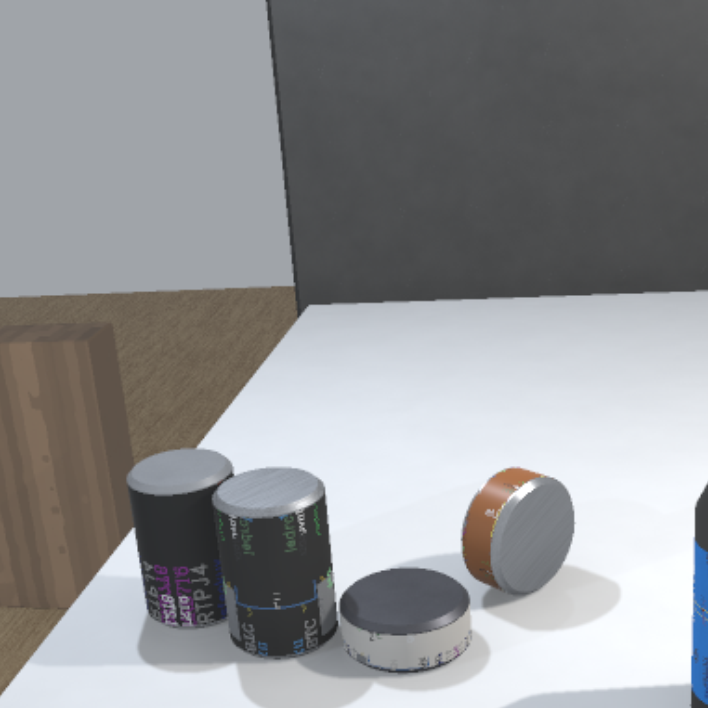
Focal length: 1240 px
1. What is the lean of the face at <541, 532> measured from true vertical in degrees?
0
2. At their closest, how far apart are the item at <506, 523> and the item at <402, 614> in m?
0.02
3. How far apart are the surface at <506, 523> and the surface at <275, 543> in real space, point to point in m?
0.16
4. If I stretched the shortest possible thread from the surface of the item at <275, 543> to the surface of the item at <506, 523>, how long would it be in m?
0.09
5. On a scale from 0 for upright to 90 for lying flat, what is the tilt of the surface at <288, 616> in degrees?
0
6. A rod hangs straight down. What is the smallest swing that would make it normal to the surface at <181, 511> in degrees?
90
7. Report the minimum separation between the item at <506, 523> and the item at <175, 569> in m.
0.15
